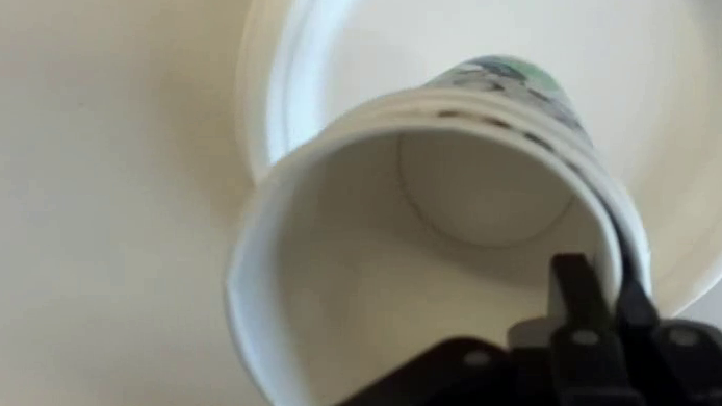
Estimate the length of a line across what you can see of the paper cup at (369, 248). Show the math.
True span ≈ 8.6 cm
Edge pixels: (227, 306), (593, 159)
Span in the image = sqrt((593 - 227)^2 + (306 - 159)^2) = 394 px
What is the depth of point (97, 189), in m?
0.32
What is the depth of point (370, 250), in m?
0.22
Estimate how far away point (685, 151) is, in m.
0.33
